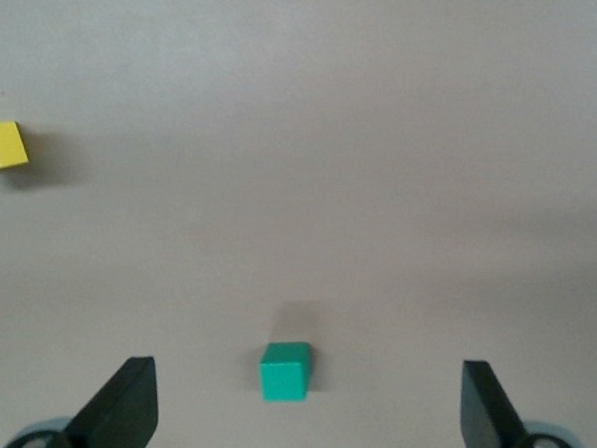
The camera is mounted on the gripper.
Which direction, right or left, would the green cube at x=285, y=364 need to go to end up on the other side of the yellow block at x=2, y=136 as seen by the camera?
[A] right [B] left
B

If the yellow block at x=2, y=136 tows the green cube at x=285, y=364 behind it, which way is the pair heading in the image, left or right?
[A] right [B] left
B

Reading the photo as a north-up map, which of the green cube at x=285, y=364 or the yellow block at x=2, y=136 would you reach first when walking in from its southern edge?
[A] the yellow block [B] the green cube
B

